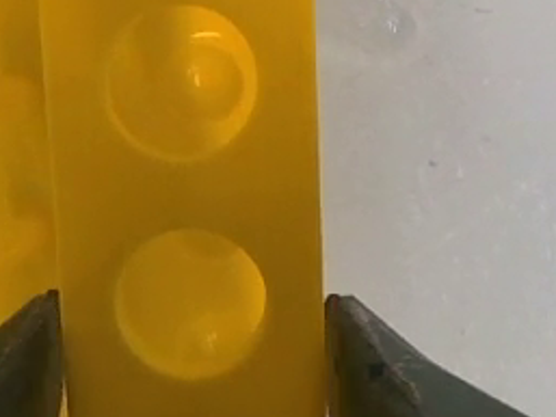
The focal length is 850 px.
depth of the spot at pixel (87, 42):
119 millimeters
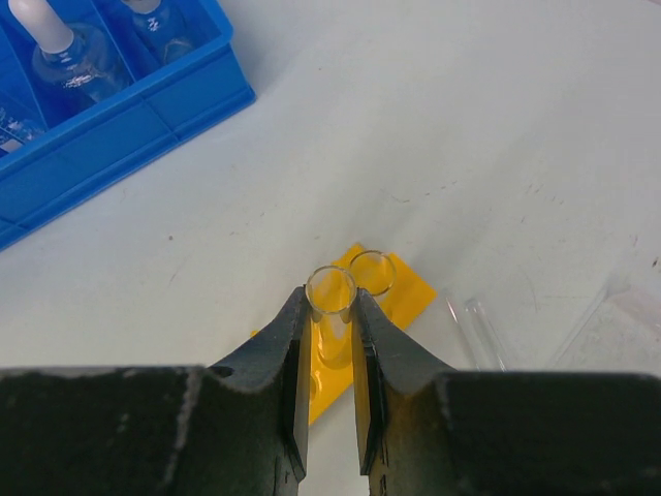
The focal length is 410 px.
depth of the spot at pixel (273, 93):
399 millimeters
